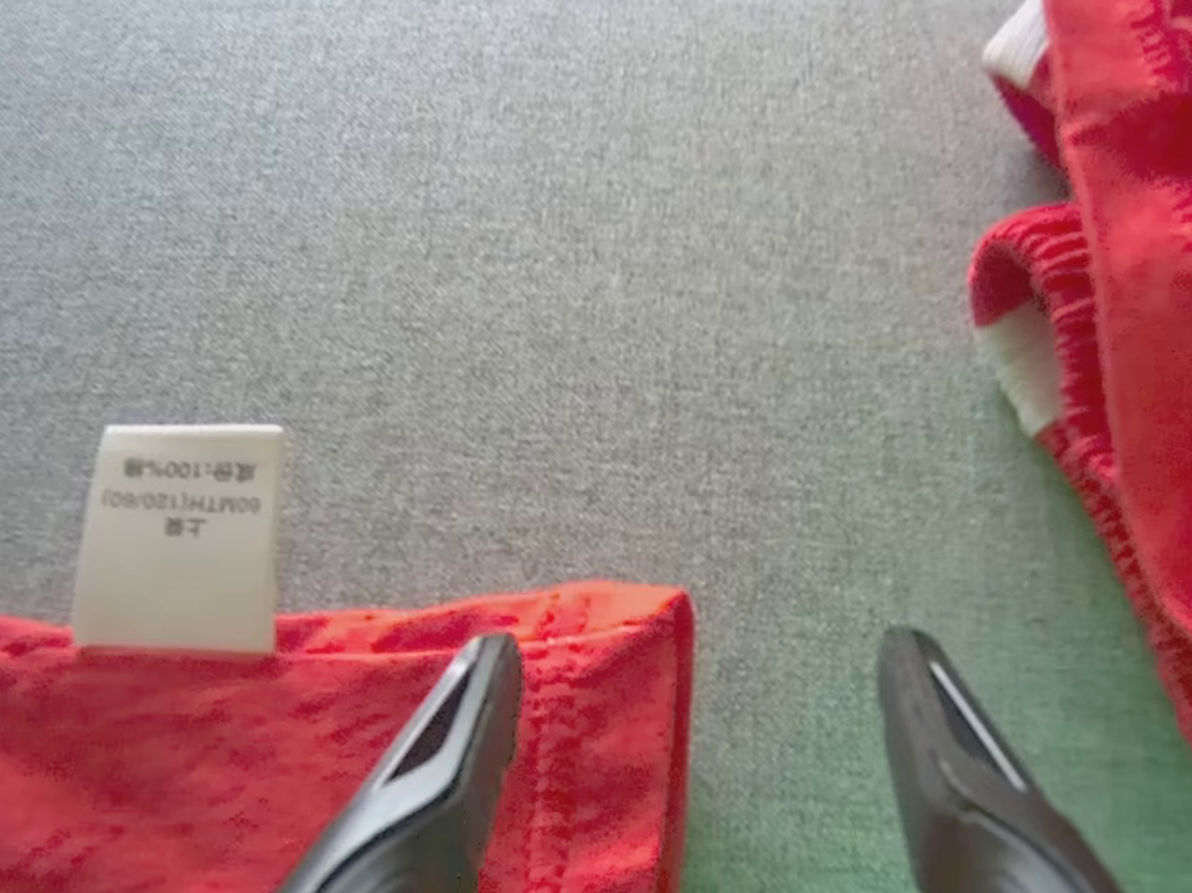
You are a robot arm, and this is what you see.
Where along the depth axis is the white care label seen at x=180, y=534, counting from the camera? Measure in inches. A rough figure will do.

About 5 in.

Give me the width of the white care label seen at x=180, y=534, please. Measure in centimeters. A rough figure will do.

3 cm

